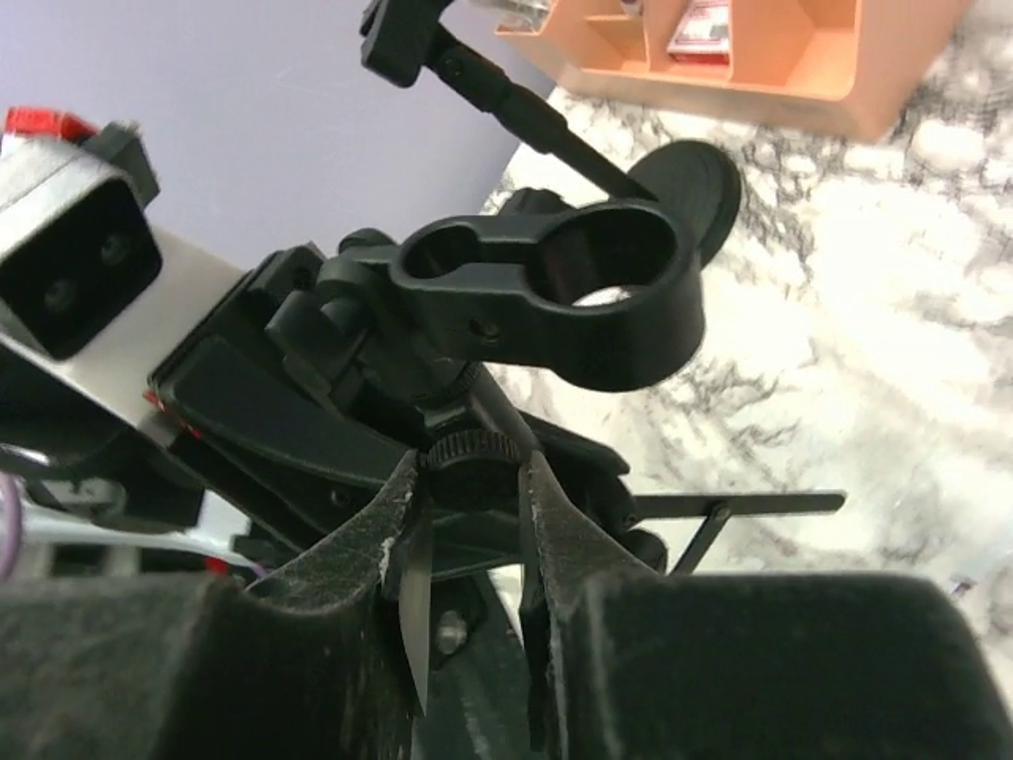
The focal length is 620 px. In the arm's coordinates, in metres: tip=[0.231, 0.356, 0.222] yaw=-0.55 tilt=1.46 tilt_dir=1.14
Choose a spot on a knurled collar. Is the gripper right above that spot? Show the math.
Knurled collar: at (472, 456)
Spot straight below the gripper: (487, 465)
Offset right in the picture ≈ 0.010 m, ignoring height (the point only appears left of the landing spot because of the viewpoint)
Offset up in the picture ≈ -0.005 m
Picture right, in the arm's axes = (cos(yaw), sin(yaw)) = (cos(-0.55), sin(-0.55)) = (0.853, -0.523)
Picture up, in the arm's axes = (-sin(yaw), cos(yaw)) = (0.523, 0.853)
Move = offset right × picture right + offset up × picture up = 0.010 × (0.853, -0.523) + (-0.005) × (0.523, 0.853) = (0.006, -0.009) m
New position = tip + move = (0.231, 0.356) + (0.006, -0.009) = (0.237, 0.347) m
Length of the move = √(0.006² + (-0.009)²) = 0.011 m
Lined up (within 0.02 m)? 0.011 < 0.02, so yes
